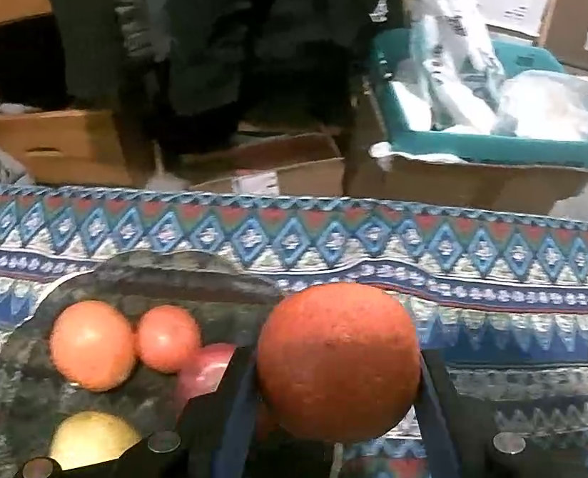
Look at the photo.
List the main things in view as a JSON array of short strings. ["orange-red round object in the gripper", "gripper fingers", "round fruit-like objects", "dish", "patterned cloth", "cardboard boxes", "teal plastic bin", "clear plastic bags"]
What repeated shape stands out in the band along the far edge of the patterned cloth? Diamonds
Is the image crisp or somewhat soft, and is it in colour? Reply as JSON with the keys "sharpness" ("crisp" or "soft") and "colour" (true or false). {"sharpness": "soft", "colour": true}
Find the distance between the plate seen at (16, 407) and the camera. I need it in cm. About 25.1 centimetres.
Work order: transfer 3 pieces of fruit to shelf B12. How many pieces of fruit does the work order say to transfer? The work order says to transfer 3 pieces of fruit.
